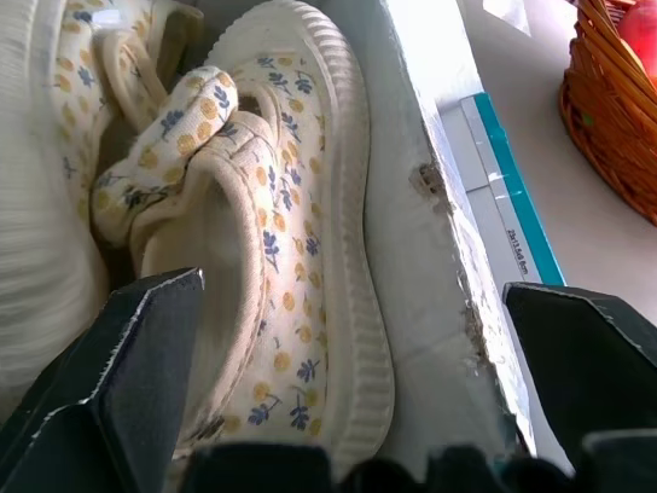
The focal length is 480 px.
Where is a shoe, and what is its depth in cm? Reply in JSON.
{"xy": [240, 186], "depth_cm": 11.6}
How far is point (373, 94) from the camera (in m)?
0.161
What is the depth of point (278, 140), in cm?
13.9
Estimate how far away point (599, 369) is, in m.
0.072
